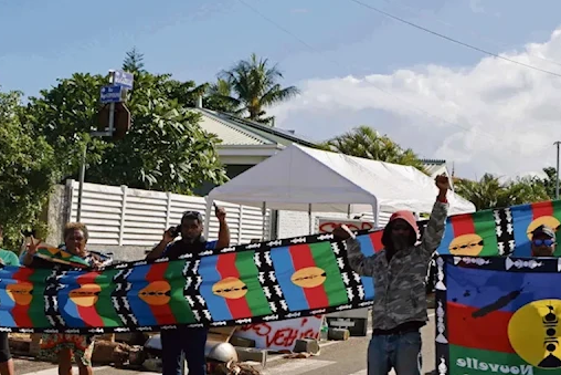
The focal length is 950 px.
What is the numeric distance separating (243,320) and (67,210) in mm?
12147

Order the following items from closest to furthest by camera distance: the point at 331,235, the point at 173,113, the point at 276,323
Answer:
the point at 331,235
the point at 276,323
the point at 173,113

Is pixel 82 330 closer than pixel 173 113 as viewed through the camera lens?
Yes

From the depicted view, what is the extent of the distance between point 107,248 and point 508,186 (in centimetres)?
2605

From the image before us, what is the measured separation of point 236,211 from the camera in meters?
27.2

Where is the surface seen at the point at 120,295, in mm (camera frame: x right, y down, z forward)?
(-1445, 989, 8904)

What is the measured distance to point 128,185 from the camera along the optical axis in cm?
2838

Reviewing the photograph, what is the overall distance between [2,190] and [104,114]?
7.48 feet

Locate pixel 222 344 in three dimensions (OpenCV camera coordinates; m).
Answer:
(-0.65, 1.77, 10.89)

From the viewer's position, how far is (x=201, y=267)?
8.65 m

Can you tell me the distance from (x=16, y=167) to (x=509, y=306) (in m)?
11.8

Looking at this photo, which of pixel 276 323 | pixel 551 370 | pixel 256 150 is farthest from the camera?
pixel 256 150

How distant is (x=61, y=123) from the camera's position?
2967 centimetres

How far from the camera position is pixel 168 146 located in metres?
28.6

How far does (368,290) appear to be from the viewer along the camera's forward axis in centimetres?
834

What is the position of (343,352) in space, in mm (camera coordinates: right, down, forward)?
(892, 2309, 13326)

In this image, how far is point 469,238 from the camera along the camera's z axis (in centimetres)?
870

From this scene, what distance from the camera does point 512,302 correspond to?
23.0ft

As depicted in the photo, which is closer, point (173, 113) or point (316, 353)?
point (316, 353)

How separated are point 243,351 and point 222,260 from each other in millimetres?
3390

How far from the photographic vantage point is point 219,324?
863 centimetres

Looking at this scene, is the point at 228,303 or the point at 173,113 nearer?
the point at 228,303

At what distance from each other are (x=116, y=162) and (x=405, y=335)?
71.3 ft
